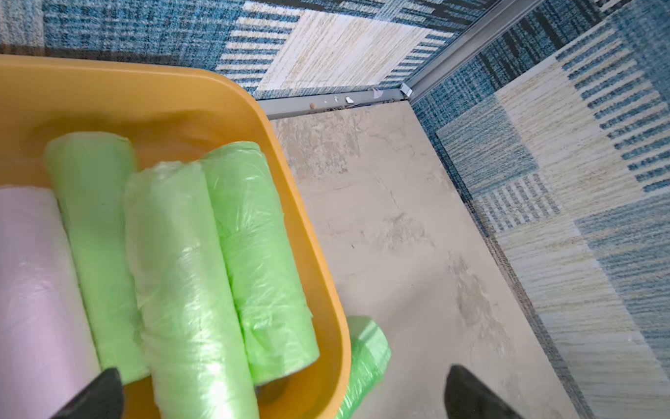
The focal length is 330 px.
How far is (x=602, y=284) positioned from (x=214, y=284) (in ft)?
1.879

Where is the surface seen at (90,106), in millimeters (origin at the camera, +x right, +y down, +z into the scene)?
(-164, -65, 196)

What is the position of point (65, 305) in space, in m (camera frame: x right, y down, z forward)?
(-0.138, 0.046, 0.152)

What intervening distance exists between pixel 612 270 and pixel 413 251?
0.971 ft

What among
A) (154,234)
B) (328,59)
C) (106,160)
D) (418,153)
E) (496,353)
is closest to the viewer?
(154,234)

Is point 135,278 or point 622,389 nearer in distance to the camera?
point 135,278

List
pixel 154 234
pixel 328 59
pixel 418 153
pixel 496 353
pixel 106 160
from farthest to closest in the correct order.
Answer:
pixel 418 153 → pixel 496 353 → pixel 328 59 → pixel 106 160 → pixel 154 234

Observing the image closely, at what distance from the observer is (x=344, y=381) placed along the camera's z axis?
0.218 meters

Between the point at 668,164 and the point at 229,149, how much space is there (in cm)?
52.6

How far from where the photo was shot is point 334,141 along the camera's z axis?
41.8cm

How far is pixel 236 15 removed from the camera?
0.257m

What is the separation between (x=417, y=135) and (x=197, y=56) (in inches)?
14.74

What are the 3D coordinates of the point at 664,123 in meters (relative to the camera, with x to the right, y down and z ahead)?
(0.383, -0.097, 0.448)

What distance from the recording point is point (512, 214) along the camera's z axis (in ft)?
1.904

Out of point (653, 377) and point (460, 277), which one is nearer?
point (460, 277)

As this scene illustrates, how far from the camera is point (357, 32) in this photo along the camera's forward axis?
37.5cm

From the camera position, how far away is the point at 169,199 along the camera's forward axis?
0.162 m

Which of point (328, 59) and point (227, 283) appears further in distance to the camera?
point (328, 59)

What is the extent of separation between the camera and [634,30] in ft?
1.441

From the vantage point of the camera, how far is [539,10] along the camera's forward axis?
48.6 centimetres

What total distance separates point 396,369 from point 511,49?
17.75 inches

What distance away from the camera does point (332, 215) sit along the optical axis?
0.368m

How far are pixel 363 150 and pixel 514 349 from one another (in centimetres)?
32.7
